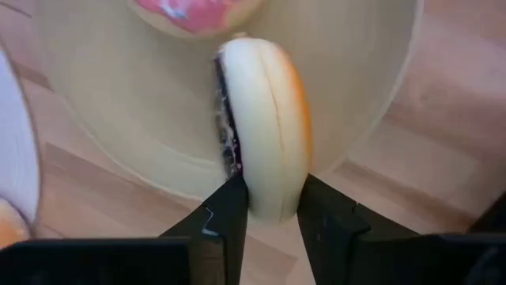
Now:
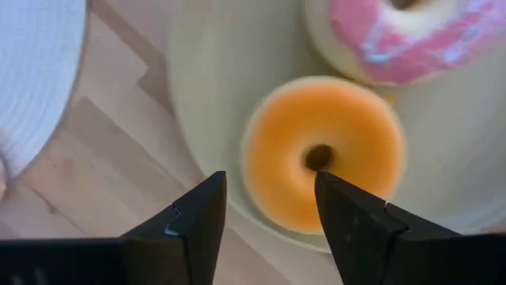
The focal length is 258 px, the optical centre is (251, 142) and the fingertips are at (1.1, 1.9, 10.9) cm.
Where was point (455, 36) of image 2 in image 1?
out of view
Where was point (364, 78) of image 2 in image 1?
[189, 35]
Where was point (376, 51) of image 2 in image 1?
[171, 5]
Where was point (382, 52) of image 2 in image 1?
[176, 3]
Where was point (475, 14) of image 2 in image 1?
out of view
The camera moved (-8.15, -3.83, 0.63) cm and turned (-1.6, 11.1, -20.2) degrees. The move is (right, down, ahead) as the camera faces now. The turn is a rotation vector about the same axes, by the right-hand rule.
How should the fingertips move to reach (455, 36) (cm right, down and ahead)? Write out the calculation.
In image 1: out of view, so can't triangulate
Depth by eye ≈ 9.7 cm
Right of the camera ≈ 7.8 cm
Down from the camera ≈ -4.1 cm
From the fingertips = (right, down, depth) - fingertips = (7.8, -4.1, 9.7) - (1.1, 1.9, 10.9) = (6.7, -6.0, -1.2) cm
If I closed now, would that point be between the fingertips? no
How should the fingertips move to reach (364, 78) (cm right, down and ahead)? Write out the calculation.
In image 1: (189, 35)
Lens distortion: small
With the camera's turn undone = (189, 35) rotated by (1.6, -11.1, 20.2) degrees = (179, -4)
Parallax in x = 179 - 364 = -185 px
Pixels from centre = 179 - 251 = -72 px
Depth = (focal length · move right - pixels from centre · move ahead) / parallax = (258 · (-8.15) - (-72) · 0.63) / (-185) = (-2102.7 - (-45.36)) / (-185) = -2057.34 / (-185) = 11.1 cm
Right of the camera = (x - centre x) · depth / focal length = (364 - 251) · 11.1 / 258 = 4.9 cm
Down from the camera = (y - centre y) · depth / focal length = (78 - 142) · 11.1 / 258 = -2.8 cm
From the fingertips = (right, down, depth) - fingertips = (4.9, -2.8, 11.1) - (1.1, 1.9, 10.9) = (3.8, -4.7, 0.2) cm
If I closed now, would that point be between the fingertips? no
